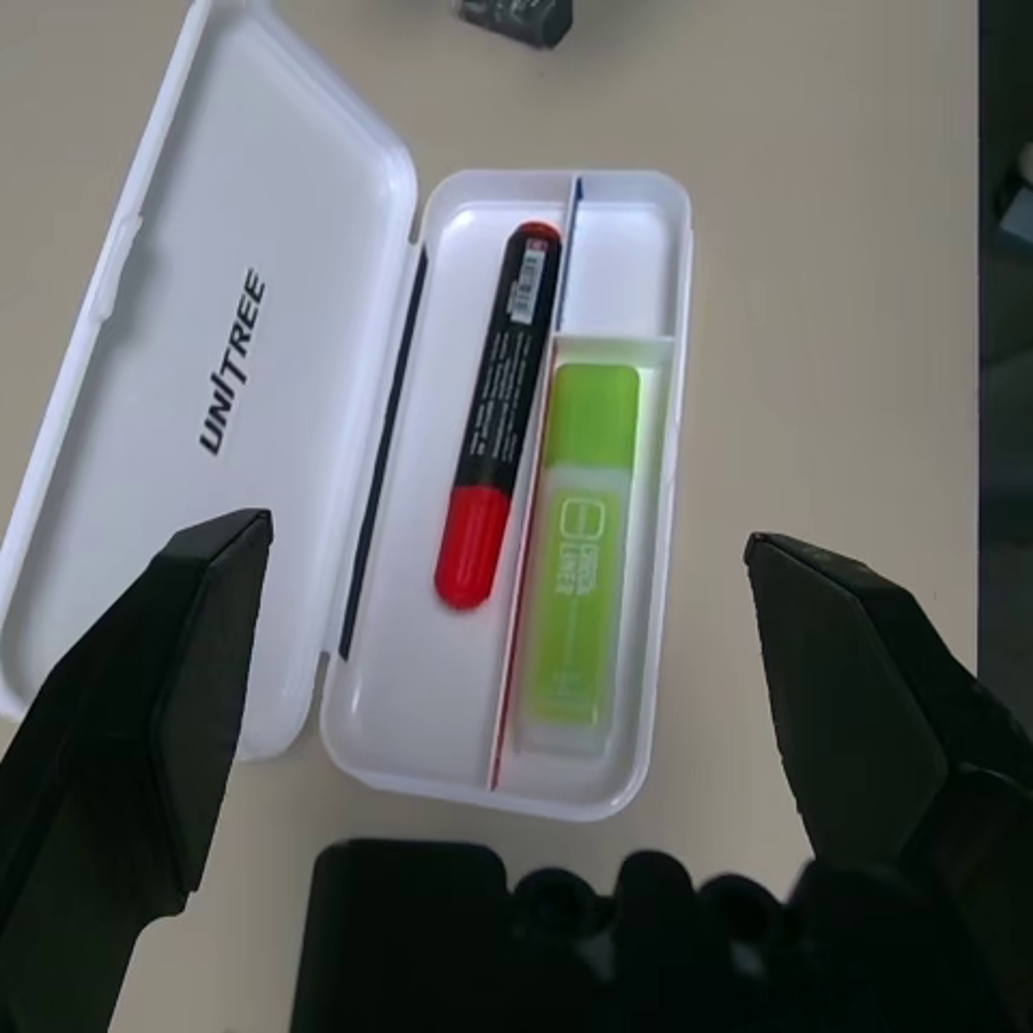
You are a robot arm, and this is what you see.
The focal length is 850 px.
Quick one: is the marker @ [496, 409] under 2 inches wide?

Yes.

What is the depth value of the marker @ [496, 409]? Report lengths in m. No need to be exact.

About 0.25 meters from the camera.

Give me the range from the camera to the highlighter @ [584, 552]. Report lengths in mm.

233 millimeters, roughly.

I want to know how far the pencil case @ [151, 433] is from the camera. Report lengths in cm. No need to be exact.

Depth: 21 centimeters.

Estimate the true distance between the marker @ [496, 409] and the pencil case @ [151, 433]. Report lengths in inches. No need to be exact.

I get 4 inches.

